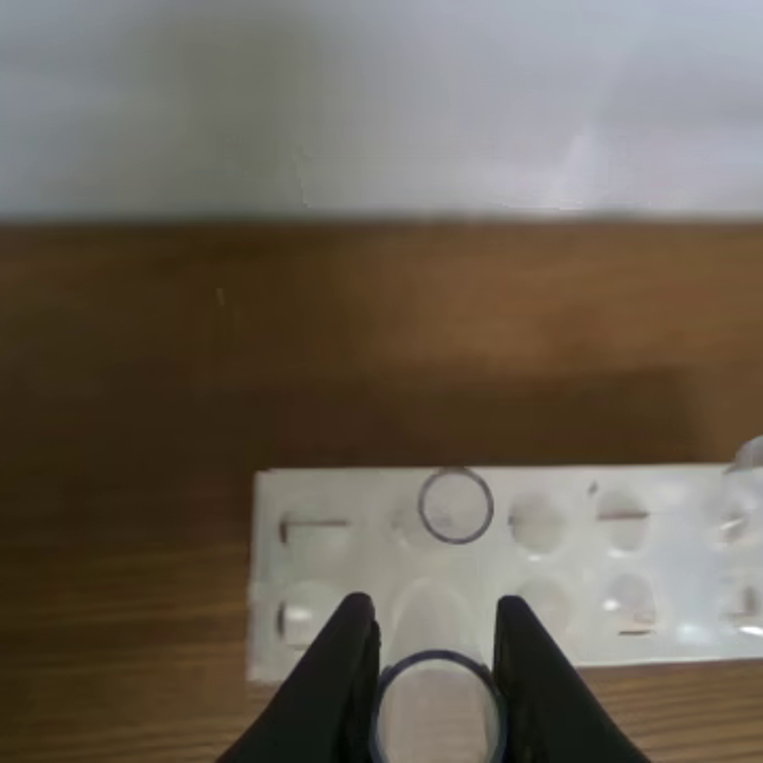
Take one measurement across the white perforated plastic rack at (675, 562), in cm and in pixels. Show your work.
Physical size ≈ 5.2 cm
Opposite edges: (574, 468), (583, 664)
Size in pixels = √((583 - 574)² + (664 - 468)²) = 196 px
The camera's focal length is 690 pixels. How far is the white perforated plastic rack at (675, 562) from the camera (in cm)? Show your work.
Depth = focal length × physical size / size in pixels = 690 × 5.2 / 196 = 18.3 cm
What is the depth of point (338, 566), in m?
0.18
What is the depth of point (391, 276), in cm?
30.8
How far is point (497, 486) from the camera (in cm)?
18.7
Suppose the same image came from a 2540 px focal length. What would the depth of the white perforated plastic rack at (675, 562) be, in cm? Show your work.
Depth = focal length × physical size / size in pixels = 2540 × 5.2 / 196 = 67.4 cm
